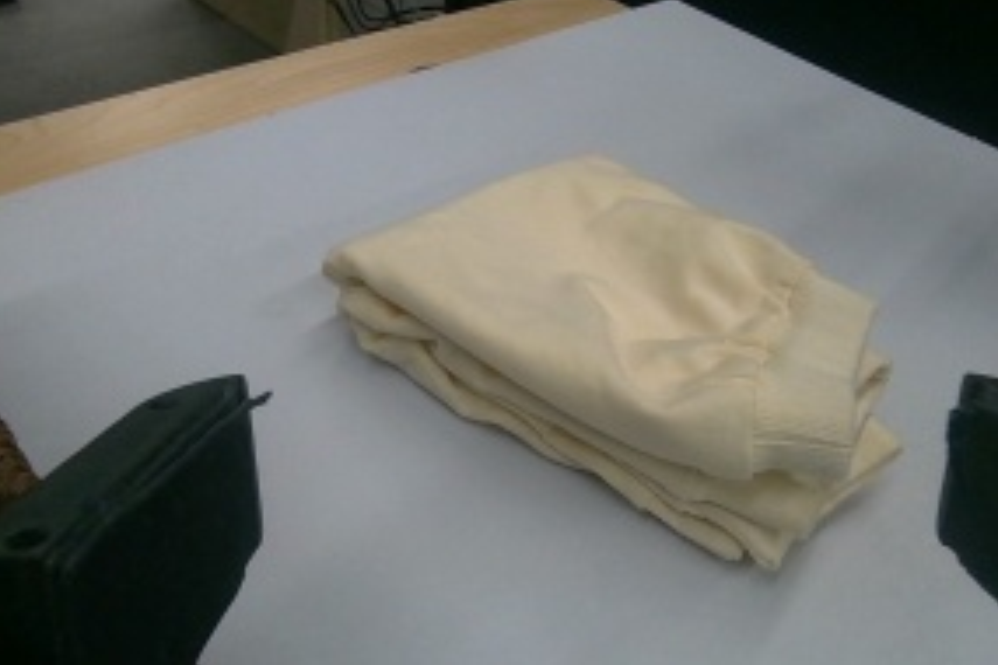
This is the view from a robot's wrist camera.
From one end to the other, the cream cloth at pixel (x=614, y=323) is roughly 7.8 inches.
